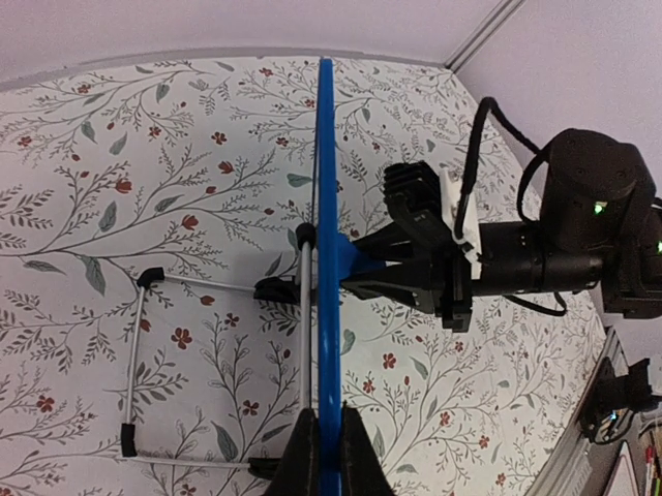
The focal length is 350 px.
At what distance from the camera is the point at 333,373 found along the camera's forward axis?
0.084 metres

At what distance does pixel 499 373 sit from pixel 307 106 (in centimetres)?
42.5

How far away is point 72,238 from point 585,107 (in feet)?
2.805

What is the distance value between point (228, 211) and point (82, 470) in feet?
0.861

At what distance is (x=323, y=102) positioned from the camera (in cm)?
12.6

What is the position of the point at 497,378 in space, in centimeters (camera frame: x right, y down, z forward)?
(21.4, 17.1, 38.9)

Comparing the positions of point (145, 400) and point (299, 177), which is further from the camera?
point (299, 177)

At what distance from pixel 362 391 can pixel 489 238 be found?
0.180 metres

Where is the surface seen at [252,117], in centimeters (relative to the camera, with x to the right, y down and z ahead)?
(-8.8, -14.8, 39.0)

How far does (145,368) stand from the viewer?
0.237 metres

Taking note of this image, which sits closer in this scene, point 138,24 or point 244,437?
point 244,437

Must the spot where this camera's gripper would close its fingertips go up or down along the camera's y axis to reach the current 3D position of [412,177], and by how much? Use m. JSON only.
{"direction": "up", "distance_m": 0.088}

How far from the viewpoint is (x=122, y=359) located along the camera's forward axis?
0.759ft

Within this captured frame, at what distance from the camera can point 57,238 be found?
9.47 inches

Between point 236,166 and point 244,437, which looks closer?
point 244,437

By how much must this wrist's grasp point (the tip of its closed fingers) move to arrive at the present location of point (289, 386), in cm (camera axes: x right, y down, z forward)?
(-3.3, 7.1, 18.9)

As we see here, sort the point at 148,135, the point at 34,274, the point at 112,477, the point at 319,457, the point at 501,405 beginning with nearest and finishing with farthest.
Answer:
the point at 319,457, the point at 112,477, the point at 34,274, the point at 148,135, the point at 501,405

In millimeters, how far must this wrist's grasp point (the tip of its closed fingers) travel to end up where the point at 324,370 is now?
22

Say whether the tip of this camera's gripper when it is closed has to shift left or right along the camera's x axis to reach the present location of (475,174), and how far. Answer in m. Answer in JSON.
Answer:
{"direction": "right", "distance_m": 0.079}

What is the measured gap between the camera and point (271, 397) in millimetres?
272

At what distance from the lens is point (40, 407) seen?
0.184 metres

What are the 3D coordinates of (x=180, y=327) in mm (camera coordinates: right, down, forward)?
(-119, 68, 263)

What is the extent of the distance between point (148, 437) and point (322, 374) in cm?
21.9

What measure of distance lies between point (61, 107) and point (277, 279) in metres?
0.300

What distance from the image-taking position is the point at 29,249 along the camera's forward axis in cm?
22.4

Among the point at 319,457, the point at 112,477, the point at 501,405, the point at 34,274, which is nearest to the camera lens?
the point at 319,457

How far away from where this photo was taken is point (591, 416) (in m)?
0.435
